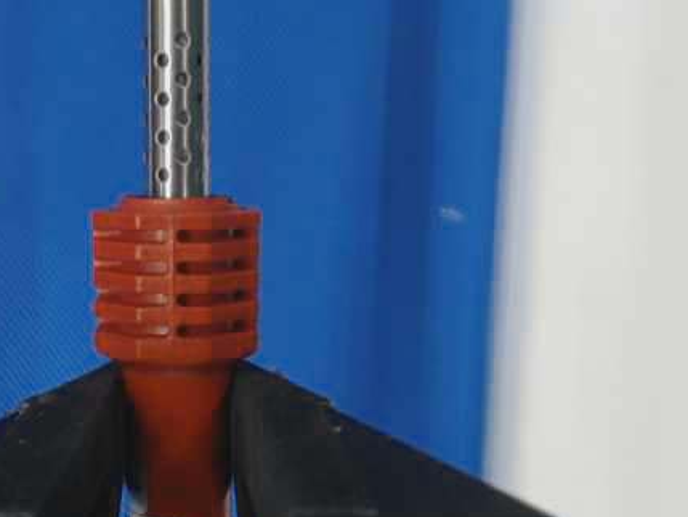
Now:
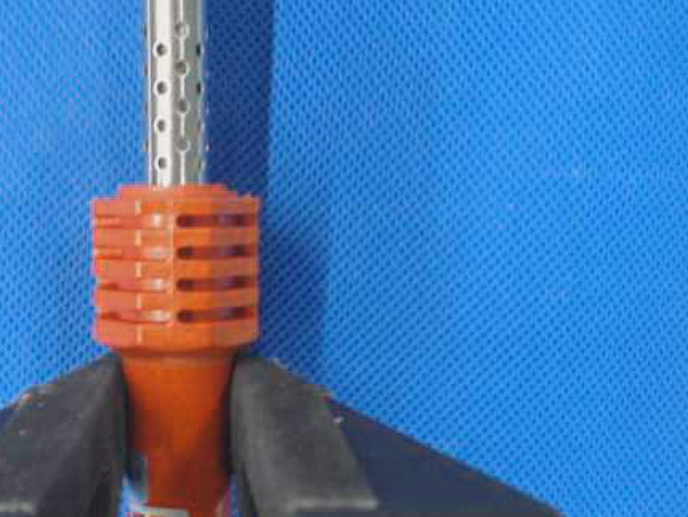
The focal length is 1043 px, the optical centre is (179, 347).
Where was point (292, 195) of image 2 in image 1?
hidden
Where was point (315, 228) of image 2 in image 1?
hidden
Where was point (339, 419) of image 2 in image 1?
on the gripper
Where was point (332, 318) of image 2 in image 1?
hidden
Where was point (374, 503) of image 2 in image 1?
on the gripper
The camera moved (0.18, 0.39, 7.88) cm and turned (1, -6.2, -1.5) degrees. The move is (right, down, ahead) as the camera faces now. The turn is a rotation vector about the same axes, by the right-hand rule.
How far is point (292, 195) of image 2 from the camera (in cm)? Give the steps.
Same point in image 1: hidden, so can't triangulate
Depth ~ 16.7 cm
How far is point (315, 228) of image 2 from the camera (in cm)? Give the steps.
Same point in image 1: hidden, so can't triangulate
Depth ~ 16.7 cm
